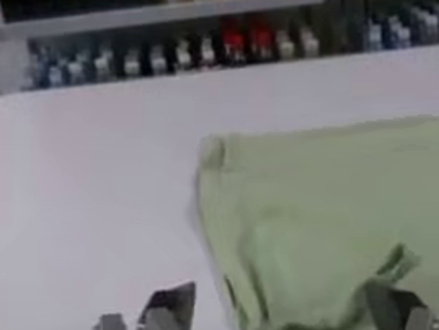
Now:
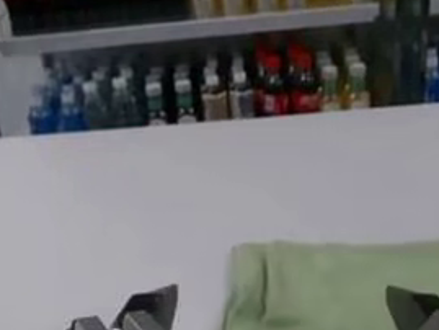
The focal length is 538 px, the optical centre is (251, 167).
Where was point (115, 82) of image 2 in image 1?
[97, 62]
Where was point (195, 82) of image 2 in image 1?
[169, 60]
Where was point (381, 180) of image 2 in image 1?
[303, 101]
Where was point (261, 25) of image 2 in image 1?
[226, 7]
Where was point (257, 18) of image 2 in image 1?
[221, 2]
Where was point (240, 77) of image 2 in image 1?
[209, 55]
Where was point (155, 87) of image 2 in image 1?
[134, 65]
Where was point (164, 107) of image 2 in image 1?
hidden
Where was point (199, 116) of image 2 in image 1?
hidden
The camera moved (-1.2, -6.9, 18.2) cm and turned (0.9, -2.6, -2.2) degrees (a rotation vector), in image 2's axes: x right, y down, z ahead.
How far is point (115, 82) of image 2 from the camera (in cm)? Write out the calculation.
In image 1: (97, 62)
Lens distortion: small
Without the rotation = (97, 62) rotated by (-0.9, 2.6, 2.2) degrees = (127, 67)
Disparity in y = 67 − 82 = -15 px
Pixels from centre = 67 − 167 = -100 px
Depth = (focal length × move down − pixels from centre × move ahead) ÷ disparity = (538 × (-6.9) − (-100) × 18.2) ÷ (-15) = (-3712.2 − (-1820)) ÷ (-15) = -1892.2 ÷ (-15) = 126.1 cm
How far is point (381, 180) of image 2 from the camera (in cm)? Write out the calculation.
In image 1: (303, 101)
Lens distortion: small
Without the rotation = (303, 101) rotated by (-0.9, 2.6, 2.2) degrees = (330, 112)
Disparity in y = 112 − 180 = -68 px
Pixels from centre = 112 − 167 = -55 px
Depth = (focal length × move down − pixels from centre × move ahead) ÷ disparity = (538 × (-6.9) − (-55) × 18.2) ÷ (-68) = (-3712.2 − (-1001)) ÷ (-68) = -2711.2 ÷ (-68) = 39.9 cm
